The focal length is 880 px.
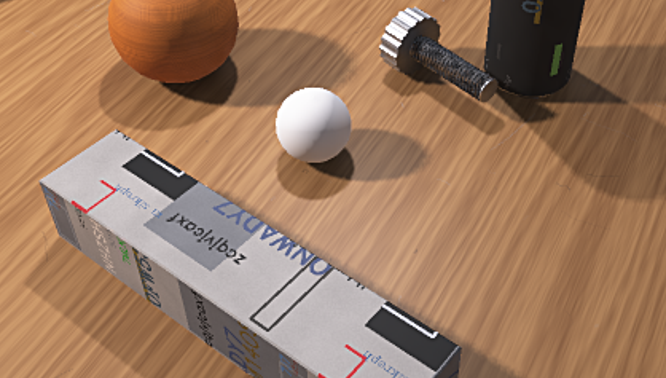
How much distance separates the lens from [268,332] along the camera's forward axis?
0.360m

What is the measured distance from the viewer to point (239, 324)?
367 millimetres

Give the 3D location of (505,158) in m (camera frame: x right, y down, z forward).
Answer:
(0.095, -0.016, 0.480)

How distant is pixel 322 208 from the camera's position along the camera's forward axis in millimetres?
459

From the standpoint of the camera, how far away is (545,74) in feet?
1.625

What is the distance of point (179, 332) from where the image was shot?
411mm

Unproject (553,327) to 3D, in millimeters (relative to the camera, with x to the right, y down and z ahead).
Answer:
(102, 64, 403)

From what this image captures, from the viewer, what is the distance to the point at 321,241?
444mm

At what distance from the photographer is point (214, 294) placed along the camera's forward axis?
1.229 ft

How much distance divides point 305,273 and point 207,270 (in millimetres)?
41

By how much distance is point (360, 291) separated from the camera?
1.222 ft

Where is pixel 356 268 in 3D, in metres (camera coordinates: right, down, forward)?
(0.012, 0.038, 0.432)

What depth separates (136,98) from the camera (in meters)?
0.523
